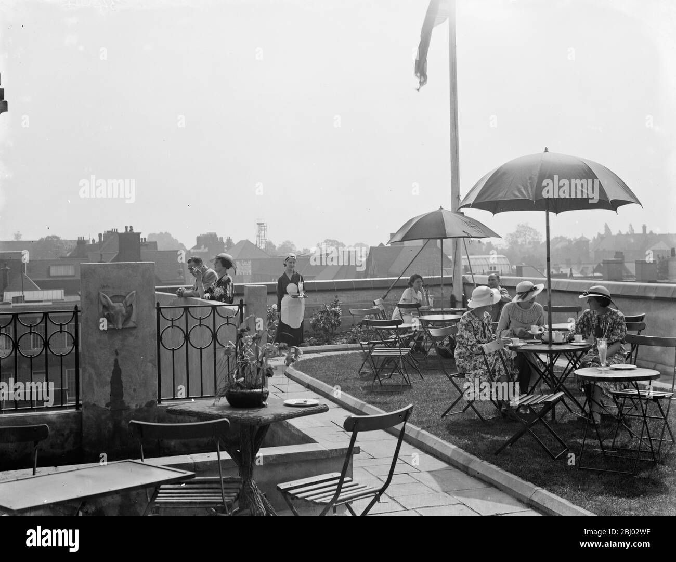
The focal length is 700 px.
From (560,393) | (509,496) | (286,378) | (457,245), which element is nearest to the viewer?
(509,496)

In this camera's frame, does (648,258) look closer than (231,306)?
No

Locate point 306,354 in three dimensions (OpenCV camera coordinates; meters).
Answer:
(-0.62, 1.43, 13.59)

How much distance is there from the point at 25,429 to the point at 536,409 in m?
5.45

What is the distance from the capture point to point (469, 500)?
17.5ft

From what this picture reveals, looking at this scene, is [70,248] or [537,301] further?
[70,248]

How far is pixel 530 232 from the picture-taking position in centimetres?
5822

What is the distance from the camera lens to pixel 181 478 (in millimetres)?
4152

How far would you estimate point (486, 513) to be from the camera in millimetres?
5008

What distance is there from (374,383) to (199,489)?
5.58 metres

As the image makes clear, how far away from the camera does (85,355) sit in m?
6.35

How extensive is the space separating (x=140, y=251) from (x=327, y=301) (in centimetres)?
2321

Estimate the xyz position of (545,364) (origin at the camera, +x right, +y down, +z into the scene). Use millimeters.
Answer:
(2397, 966, 8023)

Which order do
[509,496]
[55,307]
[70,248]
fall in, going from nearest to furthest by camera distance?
[509,496] < [55,307] < [70,248]

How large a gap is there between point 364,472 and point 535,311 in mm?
3732

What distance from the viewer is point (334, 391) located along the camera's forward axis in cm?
959

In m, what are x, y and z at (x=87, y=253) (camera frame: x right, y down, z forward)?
(-17.13, -1.88, 47.47)

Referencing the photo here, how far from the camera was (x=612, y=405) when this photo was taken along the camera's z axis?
8242mm

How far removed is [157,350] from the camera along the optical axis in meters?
6.67

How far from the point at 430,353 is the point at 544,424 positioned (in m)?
6.81

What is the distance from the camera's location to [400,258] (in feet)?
143

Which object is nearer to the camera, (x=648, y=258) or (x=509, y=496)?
(x=509, y=496)

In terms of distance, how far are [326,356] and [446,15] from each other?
8.86 m
